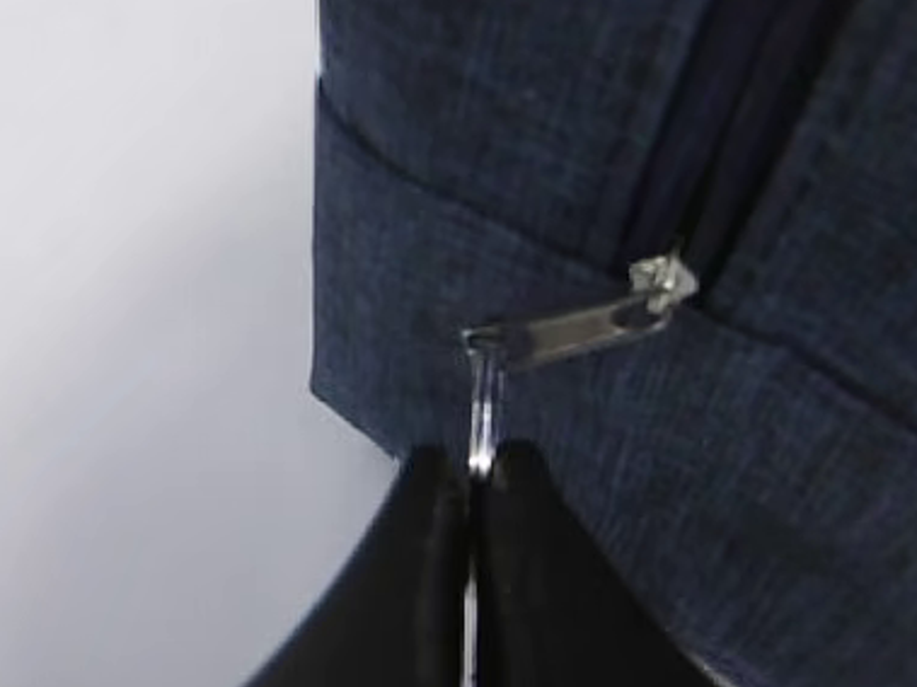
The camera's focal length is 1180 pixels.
To point directly at the bag seen at (857, 175), which way does the arm need to shift in the wrist camera view, upward or downward? Format: JSON
Answer: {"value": "up"}
Left or right of the gripper: the bag seen at (857, 175)? Format: JSON
Answer: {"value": "right"}
